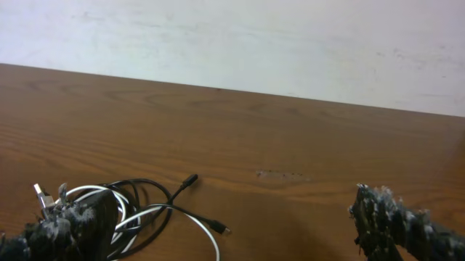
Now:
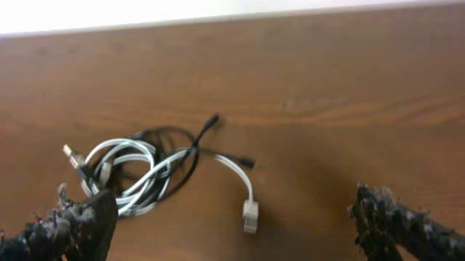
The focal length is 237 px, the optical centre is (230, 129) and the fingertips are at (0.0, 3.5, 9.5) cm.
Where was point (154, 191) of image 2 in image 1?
[118, 247]
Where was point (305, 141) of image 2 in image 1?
[274, 212]
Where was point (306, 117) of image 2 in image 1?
[276, 189]
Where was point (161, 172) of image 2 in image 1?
[130, 227]
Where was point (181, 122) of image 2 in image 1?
[158, 177]
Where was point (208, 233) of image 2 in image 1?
out of view
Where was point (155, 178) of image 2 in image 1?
[122, 232]
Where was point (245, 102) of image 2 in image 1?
[222, 167]
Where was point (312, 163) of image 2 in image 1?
[278, 235]
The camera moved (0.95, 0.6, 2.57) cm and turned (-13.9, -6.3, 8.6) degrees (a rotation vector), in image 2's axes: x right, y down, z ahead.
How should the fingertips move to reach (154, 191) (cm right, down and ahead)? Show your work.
Match in image 1: (118, 247)
Lens distortion: small
Without the rotation = (118, 247) rotated by (13.9, 6.3, -8.6) degrees = (169, 190)
Disparity in x = 169 - 154 = 15 px
Pixels from centre = 169 - 230 = -61 px
Depth = (focal length * move right - pixels from centre * move ahead) / disparity = (237 * 0.95 - (-61) * 2.57) / 15 = (225.15 - (-156.77)) / 15 = 381.92 / 15 = 25.5 cm
Right of the camera = (x - centre x) * depth / focal length = (154 - 230) * 25.5 / 237 = -8.2 cm
Down from the camera = (y - centre y) * depth / focal length = (191 - 129) * 25.5 / 237 = 6.7 cm
Offset = (right, down, depth) - fingertips = (-8.2, 6.7, 25.5) - (0.0, 3.5, 9.5) = (-8.2, 3.2, 16.0) cm
Between the fingers? no
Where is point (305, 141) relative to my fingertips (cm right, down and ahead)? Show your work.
Match in image 1: (274, 212)
Lens distortion: small
Without the rotation = (274, 212) rotated by (13.9, 6.3, -8.6) degrees = (306, 144)
Disparity in y = 144 - 141 = 3 px, too small to triangulate
Estimated depth ~ 27.7 cm
Right of the camera = (x - centre x) * depth / focal length = (305 - 230) * 27.7 / 237 = 8.8 cm
Down from the camera = (y - centre y) * depth / focal length = (141 - 129) * 27.7 / 237 = 1.4 cm
Offset = (right, down, depth) - fingertips = (8.8, 1.4, 27.7) - (0.0, 3.5, 9.5) = (8.8, -2.1, 18.2) cm
Between the fingers? no
